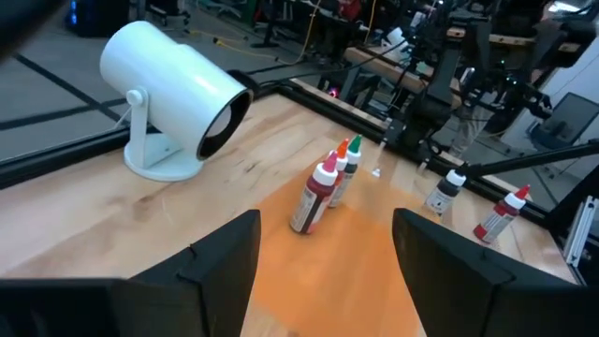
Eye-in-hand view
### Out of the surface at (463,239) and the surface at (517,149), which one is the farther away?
the surface at (517,149)

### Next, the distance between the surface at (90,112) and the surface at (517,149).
14.0 ft

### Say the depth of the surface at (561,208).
2.2 ft

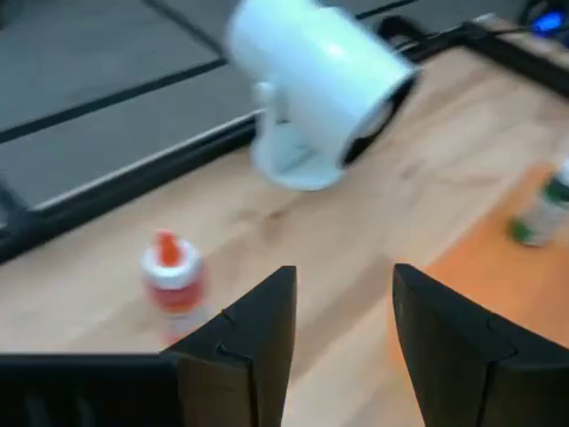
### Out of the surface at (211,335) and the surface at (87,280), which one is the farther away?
the surface at (87,280)

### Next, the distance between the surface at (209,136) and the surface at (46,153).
5.0 ft

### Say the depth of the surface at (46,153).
5.5 ft

